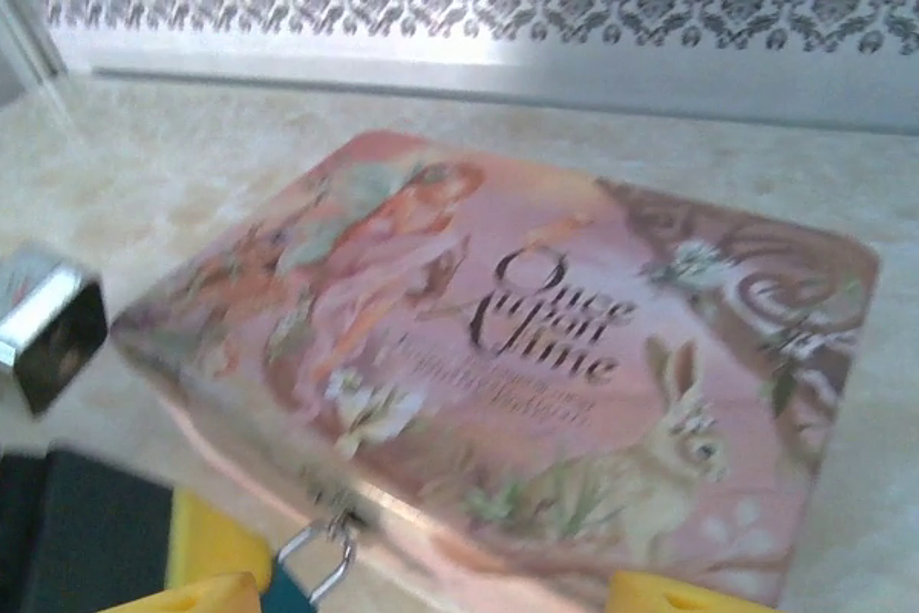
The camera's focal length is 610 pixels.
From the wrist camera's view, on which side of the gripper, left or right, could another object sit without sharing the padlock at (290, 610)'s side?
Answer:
Right
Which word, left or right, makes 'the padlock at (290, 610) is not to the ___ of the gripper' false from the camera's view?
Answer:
Left
